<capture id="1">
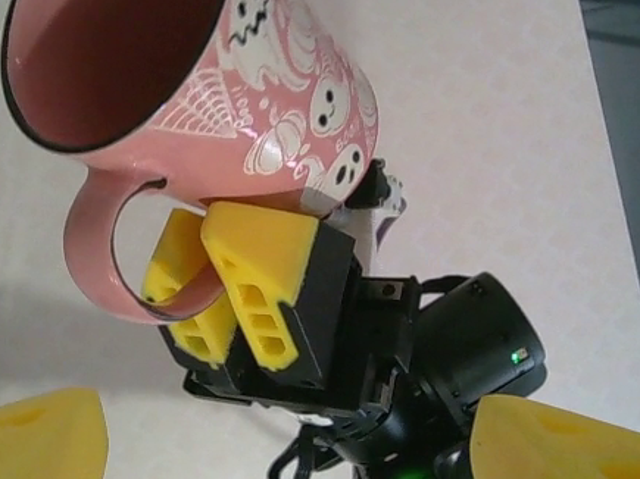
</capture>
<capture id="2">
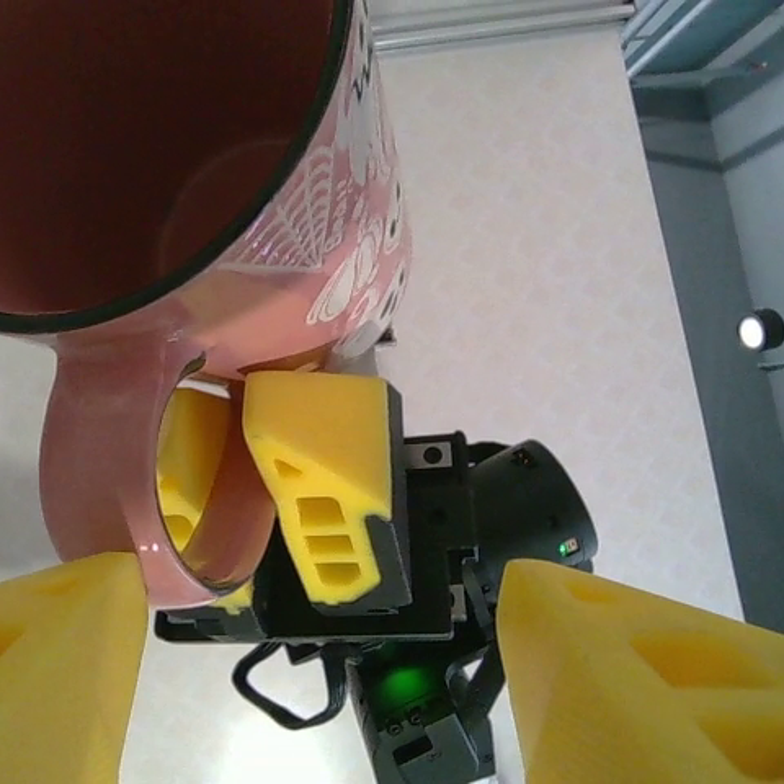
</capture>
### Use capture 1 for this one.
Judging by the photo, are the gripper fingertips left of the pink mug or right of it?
right

